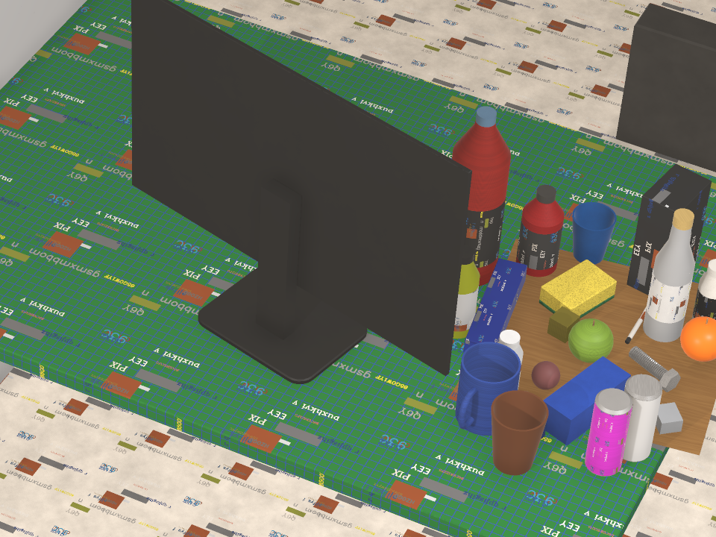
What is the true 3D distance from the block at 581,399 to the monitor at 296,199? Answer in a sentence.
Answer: The distance from the block at 581,399 to the monitor at 296,199 is 0.51 metres.
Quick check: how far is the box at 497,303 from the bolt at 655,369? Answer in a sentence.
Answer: Going straight from the box at 497,303 to the bolt at 655,369 covers 0.26 metres.
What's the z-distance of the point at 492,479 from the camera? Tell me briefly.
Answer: The scene depth at the point at 492,479 is 3.59 metres.
